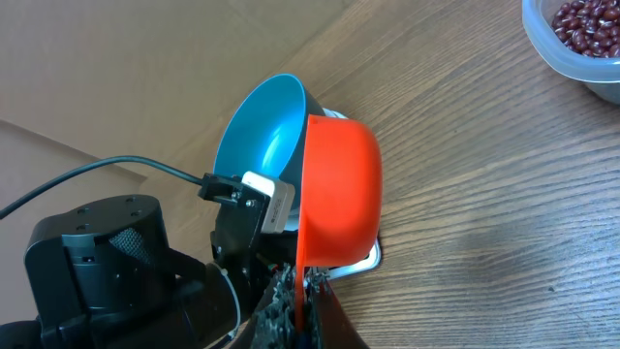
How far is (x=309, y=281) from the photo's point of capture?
0.08 m

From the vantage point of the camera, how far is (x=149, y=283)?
18.7 cm

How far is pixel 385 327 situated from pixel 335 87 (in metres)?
0.32

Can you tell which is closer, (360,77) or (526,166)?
(526,166)

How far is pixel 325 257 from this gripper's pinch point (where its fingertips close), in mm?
11

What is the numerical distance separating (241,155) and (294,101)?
4.05 inches

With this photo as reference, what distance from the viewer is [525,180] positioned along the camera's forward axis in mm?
242

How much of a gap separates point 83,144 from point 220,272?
32.14 inches

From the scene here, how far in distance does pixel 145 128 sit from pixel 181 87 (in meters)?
0.19

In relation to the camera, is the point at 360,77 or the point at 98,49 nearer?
the point at 360,77

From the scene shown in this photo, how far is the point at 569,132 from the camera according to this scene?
0.765 ft

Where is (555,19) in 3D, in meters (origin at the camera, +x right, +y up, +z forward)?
(0.181, 0.112, 0.227)

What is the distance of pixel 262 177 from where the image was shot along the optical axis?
0.24m

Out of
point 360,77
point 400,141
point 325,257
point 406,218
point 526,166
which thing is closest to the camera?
point 325,257

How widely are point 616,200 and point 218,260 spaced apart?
28.6cm

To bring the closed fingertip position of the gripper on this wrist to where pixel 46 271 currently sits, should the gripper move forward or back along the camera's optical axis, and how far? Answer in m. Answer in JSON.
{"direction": "forward", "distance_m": 0.069}

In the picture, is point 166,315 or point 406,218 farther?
point 406,218

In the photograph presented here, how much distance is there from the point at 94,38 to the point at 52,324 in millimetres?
580

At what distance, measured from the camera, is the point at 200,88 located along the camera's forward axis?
0.68 m

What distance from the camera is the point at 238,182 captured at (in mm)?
247

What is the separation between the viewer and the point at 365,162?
0.317 feet

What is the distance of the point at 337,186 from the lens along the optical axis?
93mm

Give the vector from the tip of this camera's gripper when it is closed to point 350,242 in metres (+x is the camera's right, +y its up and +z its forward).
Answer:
(0.013, 0.014, 0.000)

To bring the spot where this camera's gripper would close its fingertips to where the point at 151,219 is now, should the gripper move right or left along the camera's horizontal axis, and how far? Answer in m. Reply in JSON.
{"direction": "left", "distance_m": 0.092}

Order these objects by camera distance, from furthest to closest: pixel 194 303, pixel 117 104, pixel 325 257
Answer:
pixel 117 104, pixel 194 303, pixel 325 257

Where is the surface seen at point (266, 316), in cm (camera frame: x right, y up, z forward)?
(-0.9, -3.0, 6.7)

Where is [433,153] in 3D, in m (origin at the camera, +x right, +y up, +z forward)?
(0.124, 0.019, 0.308)
